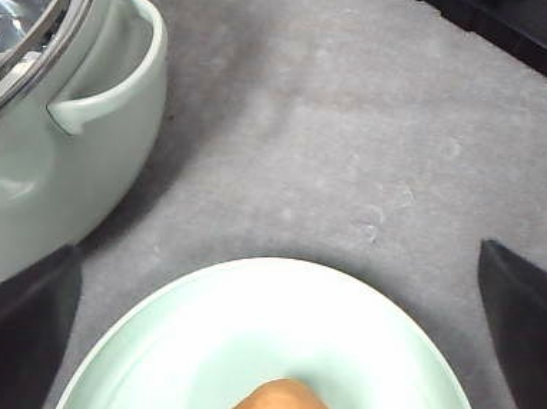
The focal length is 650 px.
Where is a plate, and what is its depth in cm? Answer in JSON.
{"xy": [241, 325], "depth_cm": 33.9}
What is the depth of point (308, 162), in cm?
39.5
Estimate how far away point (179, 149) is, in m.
0.41
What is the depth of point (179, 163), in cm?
40.5
